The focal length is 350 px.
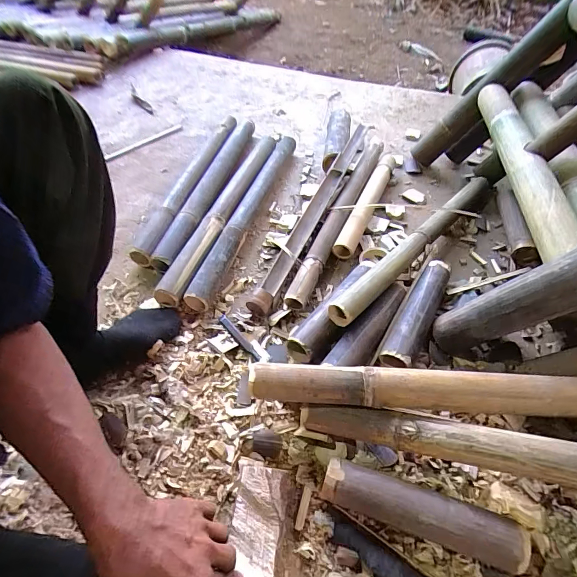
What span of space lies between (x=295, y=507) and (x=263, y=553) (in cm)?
7.9

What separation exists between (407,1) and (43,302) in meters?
2.449

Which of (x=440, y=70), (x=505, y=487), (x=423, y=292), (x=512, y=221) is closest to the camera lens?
(x=505, y=487)

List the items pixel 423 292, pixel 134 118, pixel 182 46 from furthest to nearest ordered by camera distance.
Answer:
1. pixel 182 46
2. pixel 134 118
3. pixel 423 292

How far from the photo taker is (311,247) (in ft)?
2.539

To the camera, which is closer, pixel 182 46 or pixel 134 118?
pixel 134 118

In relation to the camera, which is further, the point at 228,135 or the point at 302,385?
the point at 228,135

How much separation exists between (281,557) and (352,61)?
2.151 m

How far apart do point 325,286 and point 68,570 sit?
1.931 ft

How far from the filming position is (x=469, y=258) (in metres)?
0.816

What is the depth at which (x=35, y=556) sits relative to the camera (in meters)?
0.370

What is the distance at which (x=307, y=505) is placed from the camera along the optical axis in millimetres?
503

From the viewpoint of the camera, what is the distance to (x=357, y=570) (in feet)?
1.509

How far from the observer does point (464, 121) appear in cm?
93.4

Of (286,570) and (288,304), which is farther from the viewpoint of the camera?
(288,304)

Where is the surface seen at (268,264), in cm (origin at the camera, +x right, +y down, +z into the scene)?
(-4.6, -5.5, 80.3)

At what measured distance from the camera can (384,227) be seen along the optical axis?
874 millimetres

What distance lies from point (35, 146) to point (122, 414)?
0.412 meters

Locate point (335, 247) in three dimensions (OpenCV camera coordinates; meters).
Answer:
(0.105, -0.092, 0.780)

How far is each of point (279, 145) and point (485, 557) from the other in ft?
3.295

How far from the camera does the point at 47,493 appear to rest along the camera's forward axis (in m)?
0.515

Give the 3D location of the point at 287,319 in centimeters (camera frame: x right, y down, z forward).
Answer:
(-0.3, 6.3, 70.3)

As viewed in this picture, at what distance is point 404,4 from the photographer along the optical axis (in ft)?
6.572
